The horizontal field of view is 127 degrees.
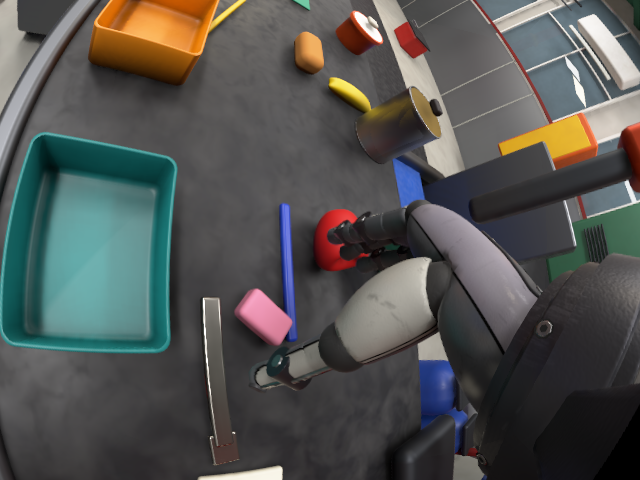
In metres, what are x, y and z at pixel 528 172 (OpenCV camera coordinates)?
(1.656, -0.536, 1.832)

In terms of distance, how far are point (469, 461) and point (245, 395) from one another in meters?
3.383

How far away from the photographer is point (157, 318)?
0.174 metres

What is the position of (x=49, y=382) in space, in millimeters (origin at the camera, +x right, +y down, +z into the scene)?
(-187, 98, 118)

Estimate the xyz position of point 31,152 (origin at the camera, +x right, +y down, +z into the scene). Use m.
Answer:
(-0.179, -0.054, 0.109)

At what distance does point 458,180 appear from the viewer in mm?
2314

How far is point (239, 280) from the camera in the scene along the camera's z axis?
0.247 m

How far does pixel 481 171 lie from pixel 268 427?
8.247 feet

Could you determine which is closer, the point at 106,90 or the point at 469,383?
the point at 469,383

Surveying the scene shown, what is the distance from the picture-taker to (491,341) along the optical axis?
0.173 ft

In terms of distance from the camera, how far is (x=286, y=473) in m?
0.219

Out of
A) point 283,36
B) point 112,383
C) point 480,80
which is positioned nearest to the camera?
point 112,383

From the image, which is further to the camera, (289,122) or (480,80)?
(480,80)

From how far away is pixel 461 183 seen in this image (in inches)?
90.15

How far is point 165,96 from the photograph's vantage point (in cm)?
23.0

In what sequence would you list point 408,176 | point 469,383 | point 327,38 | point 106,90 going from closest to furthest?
point 469,383 → point 106,90 → point 327,38 → point 408,176

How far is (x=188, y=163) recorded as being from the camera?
23.6 centimetres

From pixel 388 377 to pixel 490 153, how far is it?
4875 millimetres

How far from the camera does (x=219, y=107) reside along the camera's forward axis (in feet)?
0.890

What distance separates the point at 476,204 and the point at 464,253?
0.291 meters

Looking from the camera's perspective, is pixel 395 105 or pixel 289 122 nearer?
pixel 289 122

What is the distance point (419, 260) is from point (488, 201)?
0.289m

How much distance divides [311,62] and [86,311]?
398mm
